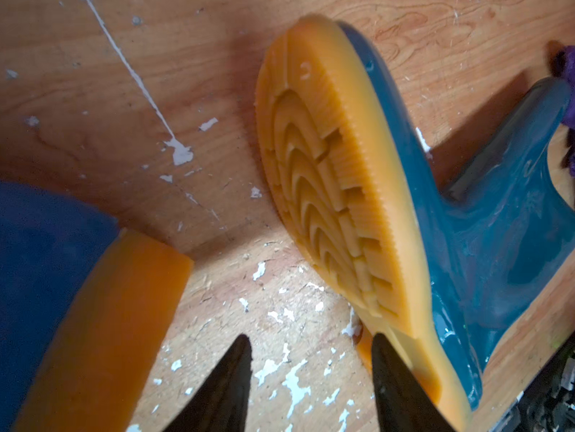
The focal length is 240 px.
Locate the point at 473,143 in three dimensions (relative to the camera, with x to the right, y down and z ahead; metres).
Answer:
(0.165, -0.060, 0.198)

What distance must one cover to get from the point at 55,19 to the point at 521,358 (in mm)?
448

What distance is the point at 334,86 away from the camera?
0.216 ft

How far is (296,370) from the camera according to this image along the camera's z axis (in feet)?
0.54

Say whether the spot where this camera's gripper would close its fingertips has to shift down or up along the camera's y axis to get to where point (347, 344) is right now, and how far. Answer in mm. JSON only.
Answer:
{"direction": "down", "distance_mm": 40}

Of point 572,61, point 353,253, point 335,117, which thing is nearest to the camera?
point 335,117

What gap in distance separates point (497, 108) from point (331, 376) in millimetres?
260

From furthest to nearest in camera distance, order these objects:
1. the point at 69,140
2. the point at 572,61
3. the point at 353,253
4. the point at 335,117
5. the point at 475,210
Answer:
the point at 572,61, the point at 475,210, the point at 69,140, the point at 353,253, the point at 335,117

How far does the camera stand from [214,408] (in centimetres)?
6.9

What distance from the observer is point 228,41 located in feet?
0.43

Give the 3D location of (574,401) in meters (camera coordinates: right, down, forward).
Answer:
(0.346, 0.210, 0.266)

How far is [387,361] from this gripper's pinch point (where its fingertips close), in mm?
30

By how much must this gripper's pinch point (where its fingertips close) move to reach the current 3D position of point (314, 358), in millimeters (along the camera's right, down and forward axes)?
(10, 44, 72)

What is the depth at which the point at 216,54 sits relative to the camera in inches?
5.15

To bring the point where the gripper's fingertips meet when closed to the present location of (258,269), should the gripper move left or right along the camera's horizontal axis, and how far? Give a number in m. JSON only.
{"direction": "left", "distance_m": 0.026}

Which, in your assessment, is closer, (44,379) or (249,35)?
(44,379)

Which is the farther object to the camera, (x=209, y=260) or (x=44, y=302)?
(x=209, y=260)

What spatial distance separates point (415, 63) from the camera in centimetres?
17.2

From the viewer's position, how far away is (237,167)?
0.459 ft

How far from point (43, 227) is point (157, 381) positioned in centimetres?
9.7

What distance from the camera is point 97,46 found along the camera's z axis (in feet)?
0.38

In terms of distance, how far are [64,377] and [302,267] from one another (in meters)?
0.11

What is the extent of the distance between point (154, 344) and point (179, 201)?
0.219 ft

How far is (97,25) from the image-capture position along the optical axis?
0.377 feet

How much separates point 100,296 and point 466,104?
0.864 ft

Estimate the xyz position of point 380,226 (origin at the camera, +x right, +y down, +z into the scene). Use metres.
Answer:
(0.029, 0.003, 0.072)
